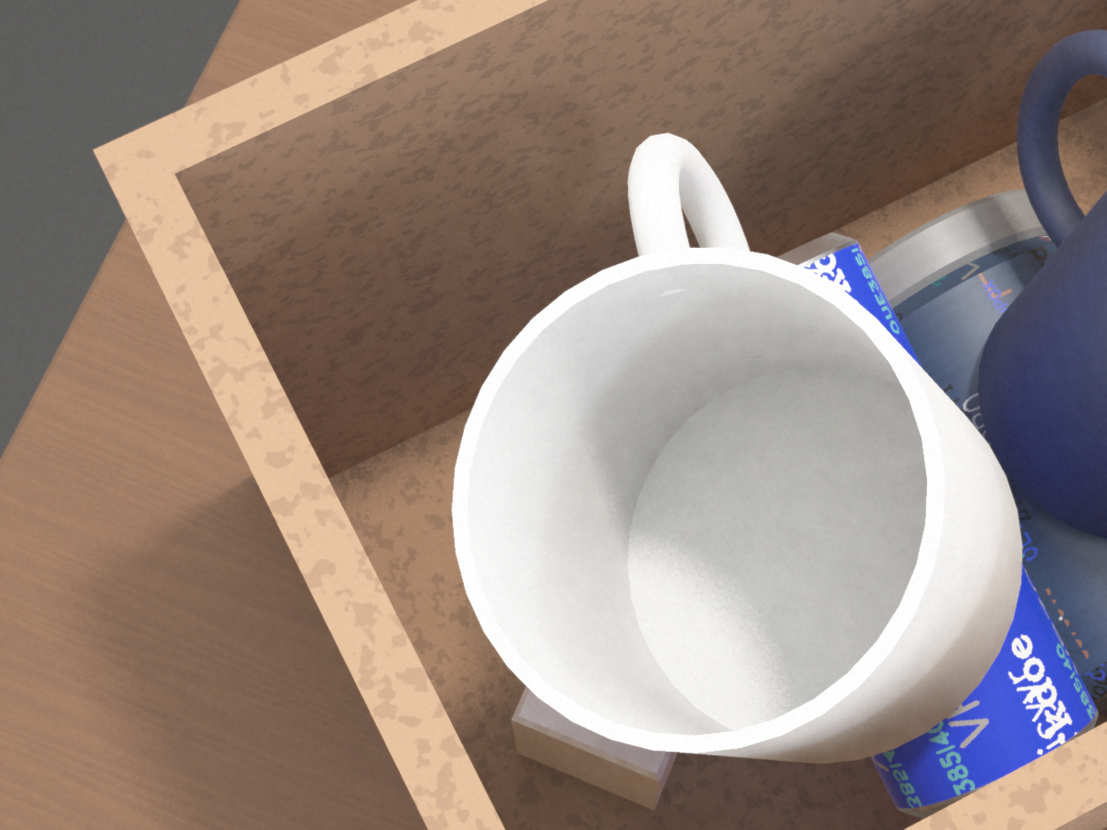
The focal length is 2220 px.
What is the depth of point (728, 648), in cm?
49.8
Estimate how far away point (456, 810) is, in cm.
39.5
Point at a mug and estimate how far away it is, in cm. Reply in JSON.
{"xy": [730, 503], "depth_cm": 50.3}
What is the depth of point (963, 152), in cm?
65.7
